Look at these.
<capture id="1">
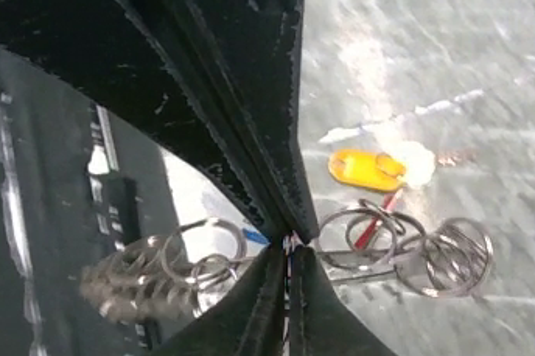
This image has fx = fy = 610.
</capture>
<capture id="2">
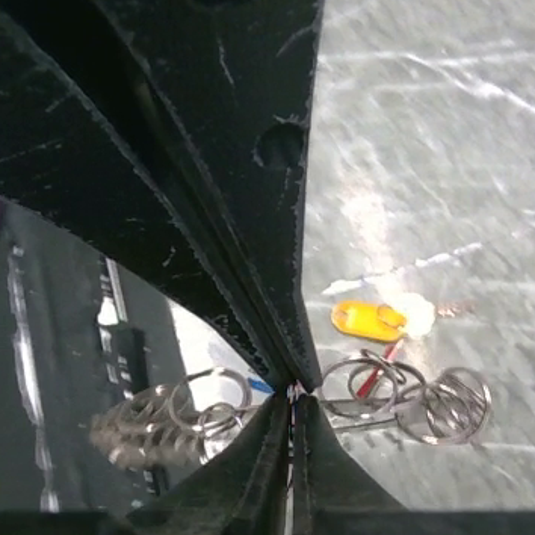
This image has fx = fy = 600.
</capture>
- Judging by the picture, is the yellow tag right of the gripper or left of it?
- right
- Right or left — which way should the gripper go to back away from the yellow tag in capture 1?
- left
